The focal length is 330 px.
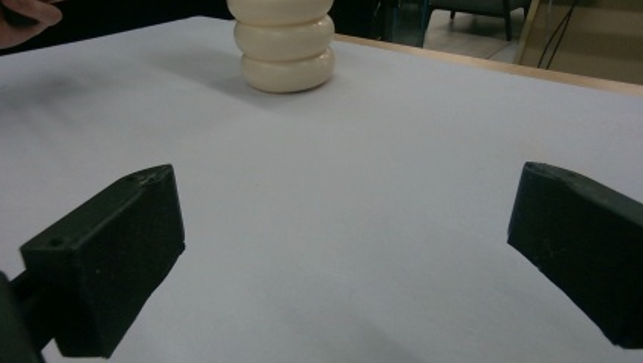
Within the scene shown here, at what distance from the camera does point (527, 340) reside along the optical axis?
0.434 ft

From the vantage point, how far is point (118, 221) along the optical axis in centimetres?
6.4

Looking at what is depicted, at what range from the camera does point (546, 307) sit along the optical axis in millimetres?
144

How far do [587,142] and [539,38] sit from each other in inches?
51.84

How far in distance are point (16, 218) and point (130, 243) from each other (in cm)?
20.3

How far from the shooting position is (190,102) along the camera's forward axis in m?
0.336

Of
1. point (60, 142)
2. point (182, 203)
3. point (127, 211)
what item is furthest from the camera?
point (60, 142)

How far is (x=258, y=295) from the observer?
15.6 cm

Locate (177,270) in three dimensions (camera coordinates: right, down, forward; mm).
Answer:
(-73, 46, 169)

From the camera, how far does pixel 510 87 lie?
335 millimetres

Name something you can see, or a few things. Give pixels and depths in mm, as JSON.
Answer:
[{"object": "holder", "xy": [286, 46], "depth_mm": 312}]

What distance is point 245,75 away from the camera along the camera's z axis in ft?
1.161

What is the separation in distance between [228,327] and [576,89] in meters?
0.376

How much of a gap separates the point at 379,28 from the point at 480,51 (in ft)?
5.054

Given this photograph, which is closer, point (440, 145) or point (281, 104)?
point (440, 145)

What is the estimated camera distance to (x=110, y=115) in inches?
12.60

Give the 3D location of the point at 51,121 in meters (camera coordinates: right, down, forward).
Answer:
(-0.256, -0.057, 0.312)

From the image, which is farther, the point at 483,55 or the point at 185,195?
the point at 483,55
